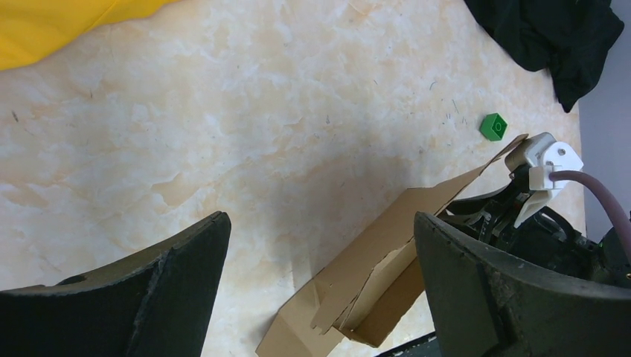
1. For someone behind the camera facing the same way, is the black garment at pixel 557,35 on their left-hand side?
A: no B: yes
A
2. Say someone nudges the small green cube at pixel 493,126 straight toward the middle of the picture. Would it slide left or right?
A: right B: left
B
